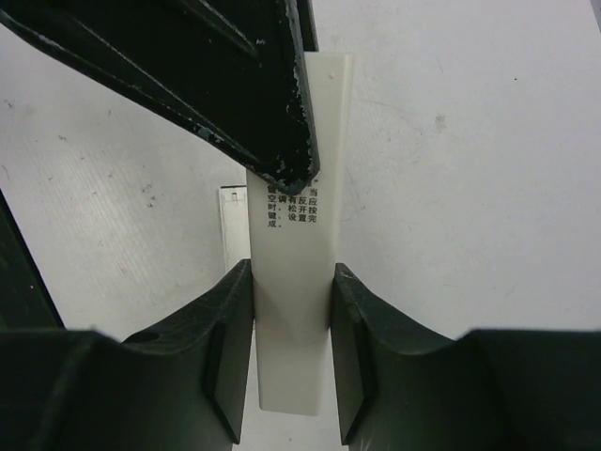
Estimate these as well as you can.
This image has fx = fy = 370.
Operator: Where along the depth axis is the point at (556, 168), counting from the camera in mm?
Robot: 449 millimeters
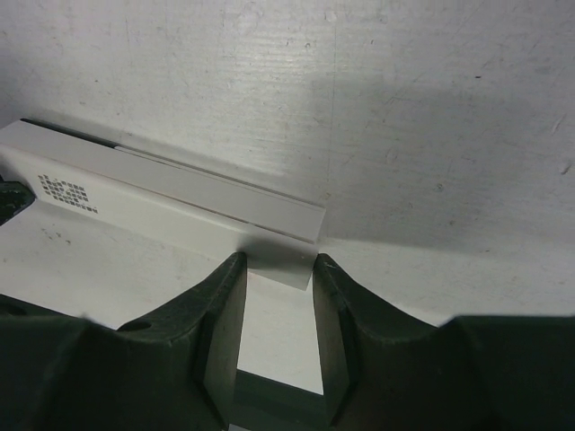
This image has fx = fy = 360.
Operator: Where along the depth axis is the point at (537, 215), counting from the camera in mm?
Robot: 124 millimeters
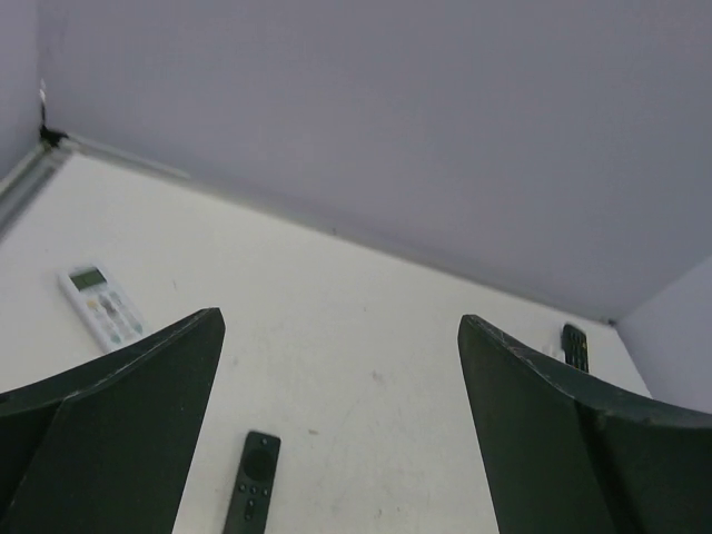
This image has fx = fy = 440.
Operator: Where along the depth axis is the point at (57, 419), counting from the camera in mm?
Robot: 71 millimeters
